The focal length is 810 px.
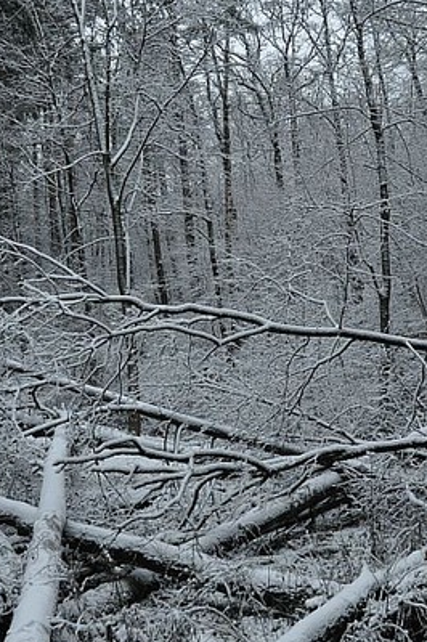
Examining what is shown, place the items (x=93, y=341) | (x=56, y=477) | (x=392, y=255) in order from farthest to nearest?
(x=392, y=255)
(x=56, y=477)
(x=93, y=341)

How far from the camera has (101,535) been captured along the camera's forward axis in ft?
19.5

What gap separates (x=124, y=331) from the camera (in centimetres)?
527

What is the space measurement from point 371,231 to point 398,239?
158 cm

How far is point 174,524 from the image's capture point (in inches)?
253

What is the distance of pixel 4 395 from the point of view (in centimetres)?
673

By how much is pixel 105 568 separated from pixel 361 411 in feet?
12.3

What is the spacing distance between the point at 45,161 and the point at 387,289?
425 inches

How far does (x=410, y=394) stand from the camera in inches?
372

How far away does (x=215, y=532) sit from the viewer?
6021 millimetres

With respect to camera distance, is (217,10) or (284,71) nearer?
(217,10)

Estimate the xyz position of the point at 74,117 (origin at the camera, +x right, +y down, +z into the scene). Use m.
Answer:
(-3.14, -4.62, 18.23)

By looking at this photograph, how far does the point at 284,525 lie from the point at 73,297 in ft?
7.96

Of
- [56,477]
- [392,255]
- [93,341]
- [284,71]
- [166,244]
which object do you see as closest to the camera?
[93,341]

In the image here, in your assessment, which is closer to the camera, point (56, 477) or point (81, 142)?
point (56, 477)

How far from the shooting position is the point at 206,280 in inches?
841

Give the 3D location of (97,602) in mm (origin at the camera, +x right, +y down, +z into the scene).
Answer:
(-836, 2032, 6010)

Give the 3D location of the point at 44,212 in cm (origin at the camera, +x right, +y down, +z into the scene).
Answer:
(-688, -444, 3303)

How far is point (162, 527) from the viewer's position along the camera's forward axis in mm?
6441

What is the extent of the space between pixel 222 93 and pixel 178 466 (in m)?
16.5

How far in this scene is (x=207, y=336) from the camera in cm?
551

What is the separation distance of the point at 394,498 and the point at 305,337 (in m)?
1.40

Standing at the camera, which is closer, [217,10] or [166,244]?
[217,10]
